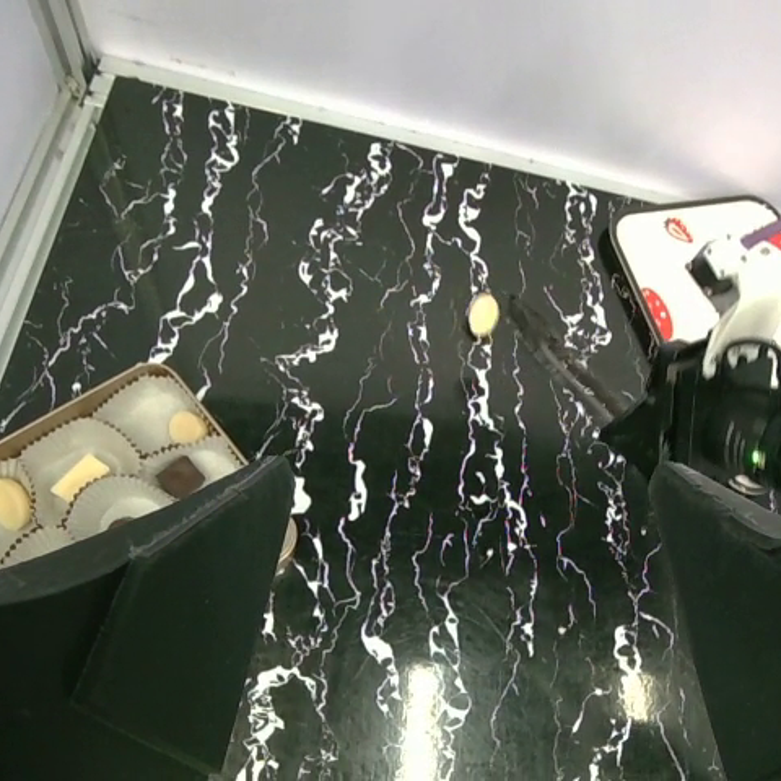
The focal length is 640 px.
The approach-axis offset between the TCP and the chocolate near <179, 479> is 0.18 m.
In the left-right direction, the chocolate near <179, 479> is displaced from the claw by 0.23 m left.
